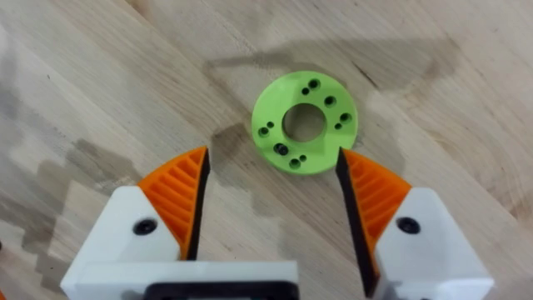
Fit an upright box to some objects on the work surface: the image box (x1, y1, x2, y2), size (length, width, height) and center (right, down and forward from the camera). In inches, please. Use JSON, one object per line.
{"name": "green ring disc", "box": [252, 71, 358, 175], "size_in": [3.4, 3.3, 0.8], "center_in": [1.3, -0.9, 10.3]}

